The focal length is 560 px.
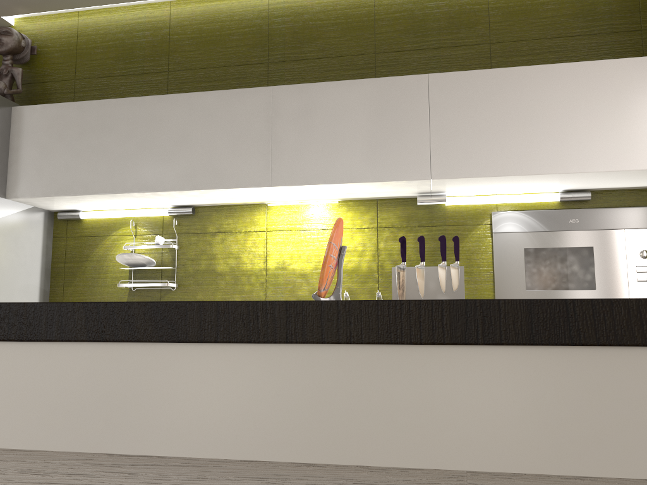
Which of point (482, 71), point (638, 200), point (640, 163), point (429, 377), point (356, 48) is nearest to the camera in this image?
point (429, 377)

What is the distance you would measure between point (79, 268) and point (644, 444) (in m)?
2.67

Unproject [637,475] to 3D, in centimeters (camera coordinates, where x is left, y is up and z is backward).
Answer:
(-34, -25, -61)

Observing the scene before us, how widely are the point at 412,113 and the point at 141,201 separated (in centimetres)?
128

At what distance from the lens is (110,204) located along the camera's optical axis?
8.70 feet

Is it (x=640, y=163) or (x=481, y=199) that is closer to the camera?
(x=640, y=163)

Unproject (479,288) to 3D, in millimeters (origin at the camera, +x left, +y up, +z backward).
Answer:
(-674, -200, -2414)

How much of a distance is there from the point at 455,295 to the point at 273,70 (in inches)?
54.4

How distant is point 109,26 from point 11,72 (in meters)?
0.54

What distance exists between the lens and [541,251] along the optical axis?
2.37 meters

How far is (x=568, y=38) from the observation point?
2.47m

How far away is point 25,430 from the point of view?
0.75 metres

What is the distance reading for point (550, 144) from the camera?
2109 mm

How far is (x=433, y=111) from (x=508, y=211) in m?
0.58

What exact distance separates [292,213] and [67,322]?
74.2 inches

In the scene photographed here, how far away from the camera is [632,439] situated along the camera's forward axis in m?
0.61

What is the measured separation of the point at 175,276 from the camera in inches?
105

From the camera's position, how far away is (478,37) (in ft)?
8.36

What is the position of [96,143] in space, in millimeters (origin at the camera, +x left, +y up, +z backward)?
(998, 435, -2468)

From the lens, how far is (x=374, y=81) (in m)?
2.27

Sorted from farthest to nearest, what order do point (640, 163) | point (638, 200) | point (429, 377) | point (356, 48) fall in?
point (356, 48), point (638, 200), point (640, 163), point (429, 377)

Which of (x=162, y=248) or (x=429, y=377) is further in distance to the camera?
(x=162, y=248)

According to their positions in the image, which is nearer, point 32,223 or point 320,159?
point 320,159
